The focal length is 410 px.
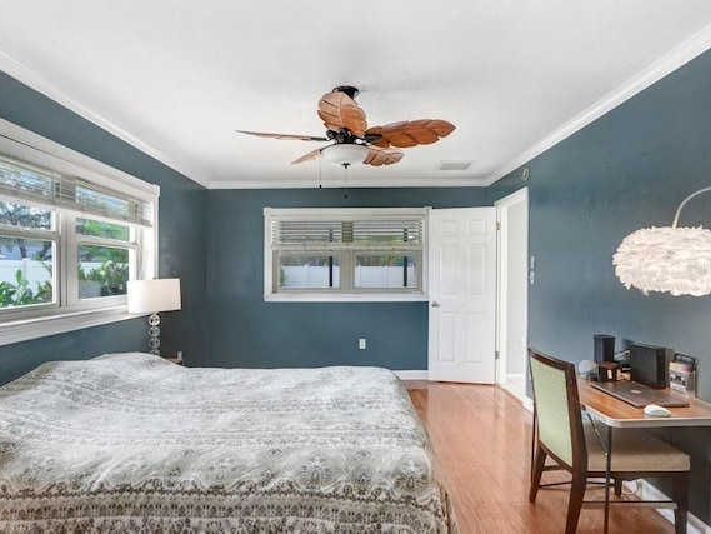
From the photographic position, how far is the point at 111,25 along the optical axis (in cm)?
189

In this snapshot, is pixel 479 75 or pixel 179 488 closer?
pixel 179 488

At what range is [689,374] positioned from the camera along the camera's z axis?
79.8 inches

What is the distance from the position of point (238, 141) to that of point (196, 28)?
1707 mm

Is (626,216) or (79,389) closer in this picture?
(79,389)

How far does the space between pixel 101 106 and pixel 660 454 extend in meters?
3.83

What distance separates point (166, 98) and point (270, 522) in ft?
8.32

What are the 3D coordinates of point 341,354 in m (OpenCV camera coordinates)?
(-0.17, 1.09, 5.09)

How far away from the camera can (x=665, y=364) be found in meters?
2.17

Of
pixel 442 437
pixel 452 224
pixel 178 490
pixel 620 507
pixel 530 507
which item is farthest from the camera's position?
pixel 452 224

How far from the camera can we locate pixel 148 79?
2420 mm

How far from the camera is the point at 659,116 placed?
2258 mm

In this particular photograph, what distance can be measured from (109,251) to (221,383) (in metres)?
1.61

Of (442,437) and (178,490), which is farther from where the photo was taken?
(442,437)

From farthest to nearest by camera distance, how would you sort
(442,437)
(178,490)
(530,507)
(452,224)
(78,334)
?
(452,224), (442,437), (78,334), (530,507), (178,490)

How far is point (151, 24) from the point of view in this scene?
6.16 ft

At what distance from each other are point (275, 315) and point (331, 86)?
3.25m

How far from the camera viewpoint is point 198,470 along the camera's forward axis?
142 centimetres

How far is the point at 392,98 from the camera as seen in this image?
2.64 m

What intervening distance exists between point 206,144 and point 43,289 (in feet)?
5.73

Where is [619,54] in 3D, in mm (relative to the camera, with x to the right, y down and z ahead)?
(1375, -1107, 2106)

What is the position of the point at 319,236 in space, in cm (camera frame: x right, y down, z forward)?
(-45, -38, 515)

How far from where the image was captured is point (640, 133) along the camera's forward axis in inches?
94.7
